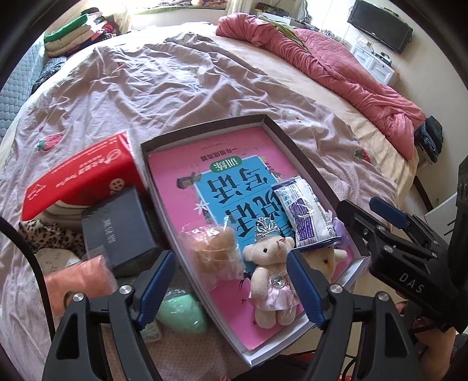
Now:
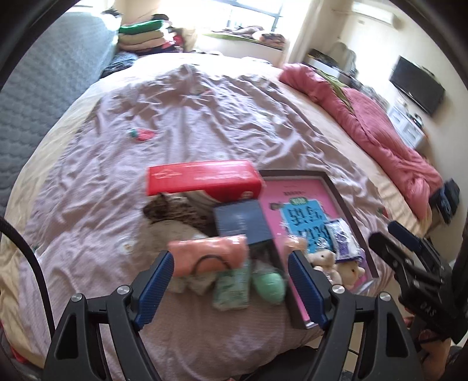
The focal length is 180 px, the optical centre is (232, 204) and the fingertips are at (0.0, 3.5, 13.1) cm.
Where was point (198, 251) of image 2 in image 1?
[61, 288]
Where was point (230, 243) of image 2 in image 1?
[85, 272]
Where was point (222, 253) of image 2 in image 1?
[79, 288]
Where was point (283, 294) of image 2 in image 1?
[202, 323]
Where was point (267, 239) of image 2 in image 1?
[148, 250]
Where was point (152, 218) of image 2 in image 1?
[31, 250]
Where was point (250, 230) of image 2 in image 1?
[118, 242]
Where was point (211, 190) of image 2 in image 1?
[68, 196]
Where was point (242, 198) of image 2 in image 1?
[116, 191]
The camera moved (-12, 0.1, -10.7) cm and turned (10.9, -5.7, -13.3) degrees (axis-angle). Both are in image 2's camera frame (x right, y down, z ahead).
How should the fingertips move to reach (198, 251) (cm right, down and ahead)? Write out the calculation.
In image 1: (61, 288)
Lens distortion: too large to triangulate
Estimated depth ≈ 20.0 cm
Right of the camera ≈ -3.9 cm
Down from the camera ≈ 5.4 cm
From the fingertips = (right, down, depth) - fingertips = (-3.9, 5.4, 20.0) - (0.0, 3.5, 13.1) = (-3.9, 1.9, 6.9) cm
Between the fingers? no
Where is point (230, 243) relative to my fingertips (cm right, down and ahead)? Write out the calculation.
In image 1: (85, 272)
Lens distortion: too large to triangulate
Estimated depth ≈ 21.1 cm
Right of the camera = (x - centre x) × depth / focal length = (230 - 232) × 21.1 / 180 = -0.2 cm
Down from the camera = (y - centre y) × depth / focal length = (243 - 204) × 21.1 / 180 = 4.6 cm
From the fingertips = (right, down, depth) - fingertips = (-0.2, 4.6, 21.1) - (0.0, 3.5, 13.1) = (-0.2, 1.1, 8.0) cm
Between the fingers? no
